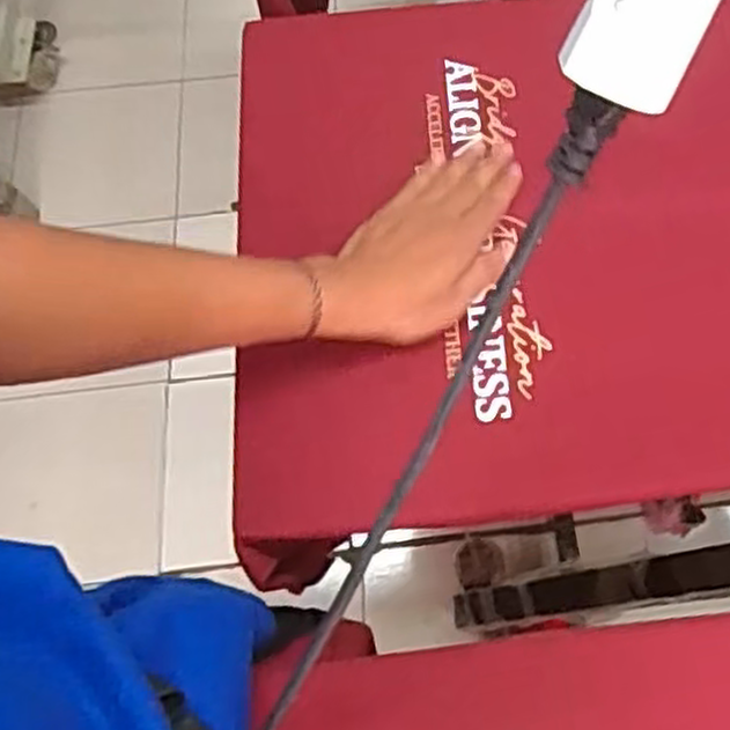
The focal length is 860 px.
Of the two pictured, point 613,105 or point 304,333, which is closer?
point 613,105

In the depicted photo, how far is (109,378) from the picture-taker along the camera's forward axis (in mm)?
1605

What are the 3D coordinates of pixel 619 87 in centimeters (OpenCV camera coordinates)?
(8.3, -9.1, 26.5)

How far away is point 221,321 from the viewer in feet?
1.656

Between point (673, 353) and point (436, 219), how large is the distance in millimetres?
187

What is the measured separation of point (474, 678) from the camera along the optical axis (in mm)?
529

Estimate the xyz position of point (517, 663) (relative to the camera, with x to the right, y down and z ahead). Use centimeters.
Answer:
(9.2, 17.1, 52.8)

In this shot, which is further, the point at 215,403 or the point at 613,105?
the point at 215,403

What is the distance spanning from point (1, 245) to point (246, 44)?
35.0cm

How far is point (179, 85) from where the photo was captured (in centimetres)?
187.3

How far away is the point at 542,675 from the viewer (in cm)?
52.1

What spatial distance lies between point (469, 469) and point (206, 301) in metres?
0.192

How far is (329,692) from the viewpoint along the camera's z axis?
539 millimetres

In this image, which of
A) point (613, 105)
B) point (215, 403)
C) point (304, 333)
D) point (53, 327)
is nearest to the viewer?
point (613, 105)

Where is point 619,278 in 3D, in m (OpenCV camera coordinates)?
(0.188, -0.064, 0.614)

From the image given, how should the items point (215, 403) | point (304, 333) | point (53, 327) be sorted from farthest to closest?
point (215, 403), point (304, 333), point (53, 327)

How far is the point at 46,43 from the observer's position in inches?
75.76

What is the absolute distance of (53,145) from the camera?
6.485 ft

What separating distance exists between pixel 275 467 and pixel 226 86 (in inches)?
56.83

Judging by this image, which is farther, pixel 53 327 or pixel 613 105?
pixel 53 327

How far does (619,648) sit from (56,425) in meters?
1.315

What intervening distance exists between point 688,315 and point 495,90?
229mm

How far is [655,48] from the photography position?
0.840 feet
